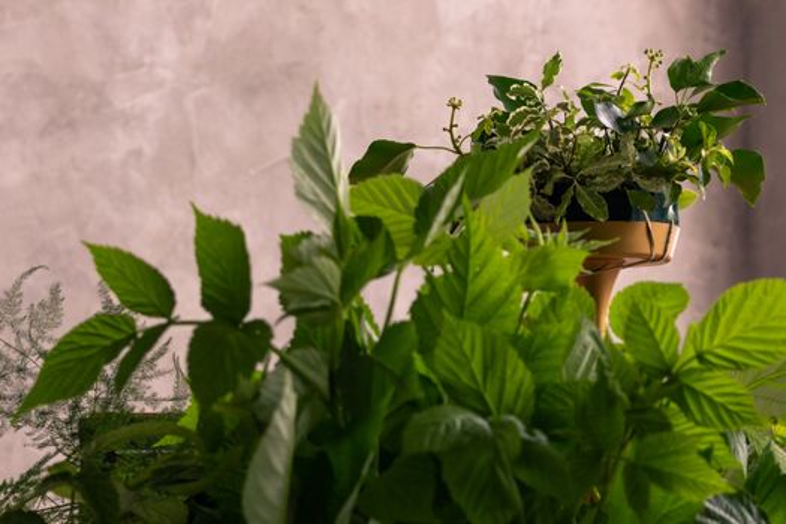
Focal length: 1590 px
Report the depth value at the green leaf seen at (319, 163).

Roughly 109.4 cm.

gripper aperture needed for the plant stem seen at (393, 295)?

Roughly 0.4 cm.

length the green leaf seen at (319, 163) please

Roughly 9.8 cm.

